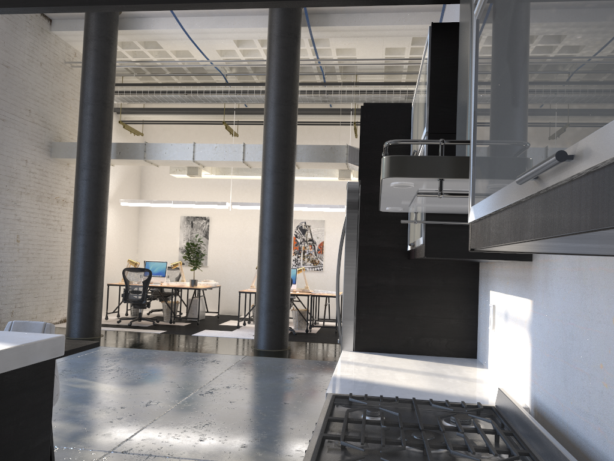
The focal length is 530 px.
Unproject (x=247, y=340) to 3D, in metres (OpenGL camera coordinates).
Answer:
(-0.99, -1.69, -8.88)

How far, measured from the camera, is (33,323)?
2.99 m

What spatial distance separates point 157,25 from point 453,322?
8.30 meters

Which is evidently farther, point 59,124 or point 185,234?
point 185,234

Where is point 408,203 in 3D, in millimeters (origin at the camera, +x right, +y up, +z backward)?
(296, 104, -1556)

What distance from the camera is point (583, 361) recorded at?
51.9 inches

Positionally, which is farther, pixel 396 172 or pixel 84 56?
pixel 84 56

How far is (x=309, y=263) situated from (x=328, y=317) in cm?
133

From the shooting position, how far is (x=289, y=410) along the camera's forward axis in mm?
4790

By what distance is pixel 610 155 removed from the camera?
36cm

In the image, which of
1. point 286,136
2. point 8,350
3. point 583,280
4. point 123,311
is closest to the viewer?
point 583,280

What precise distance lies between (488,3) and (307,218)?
38.4ft

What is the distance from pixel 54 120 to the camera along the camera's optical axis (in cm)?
957

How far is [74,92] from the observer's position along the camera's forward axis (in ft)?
33.3

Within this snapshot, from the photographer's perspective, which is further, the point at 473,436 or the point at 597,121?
the point at 473,436

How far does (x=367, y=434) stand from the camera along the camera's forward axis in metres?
1.49

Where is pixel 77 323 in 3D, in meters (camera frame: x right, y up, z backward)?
(-3.61, -1.34, -8.36)

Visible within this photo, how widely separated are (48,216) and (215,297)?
4.44 m

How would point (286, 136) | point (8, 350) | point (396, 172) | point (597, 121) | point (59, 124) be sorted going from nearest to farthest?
point (597, 121), point (396, 172), point (8, 350), point (286, 136), point (59, 124)

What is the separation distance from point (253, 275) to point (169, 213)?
8.45 ft

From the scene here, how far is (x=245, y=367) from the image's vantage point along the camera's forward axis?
6602mm

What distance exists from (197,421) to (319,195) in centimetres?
865

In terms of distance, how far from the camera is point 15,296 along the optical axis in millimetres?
8691
